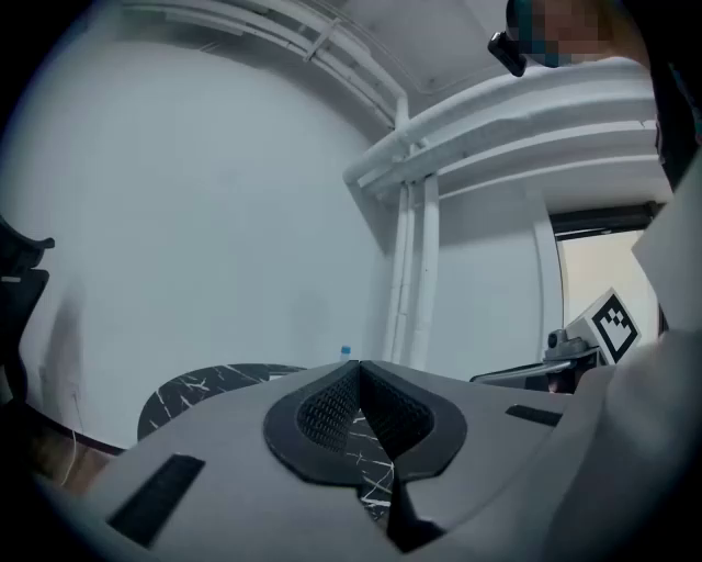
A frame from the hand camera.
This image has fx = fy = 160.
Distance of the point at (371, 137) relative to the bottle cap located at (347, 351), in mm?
1875 mm
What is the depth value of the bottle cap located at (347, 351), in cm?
51.3 cm
